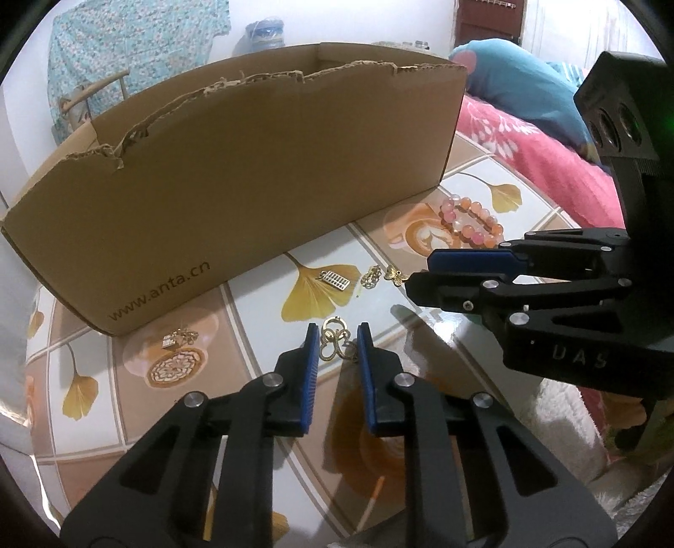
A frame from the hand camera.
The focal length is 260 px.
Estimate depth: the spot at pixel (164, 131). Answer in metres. 0.071 metres
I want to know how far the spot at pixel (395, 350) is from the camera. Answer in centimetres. 12.5 centimetres
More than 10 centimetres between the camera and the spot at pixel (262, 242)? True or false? true
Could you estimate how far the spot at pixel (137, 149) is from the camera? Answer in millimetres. 68 millimetres
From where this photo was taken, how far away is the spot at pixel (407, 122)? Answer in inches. 5.5 inches
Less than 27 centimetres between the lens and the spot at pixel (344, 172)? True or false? true
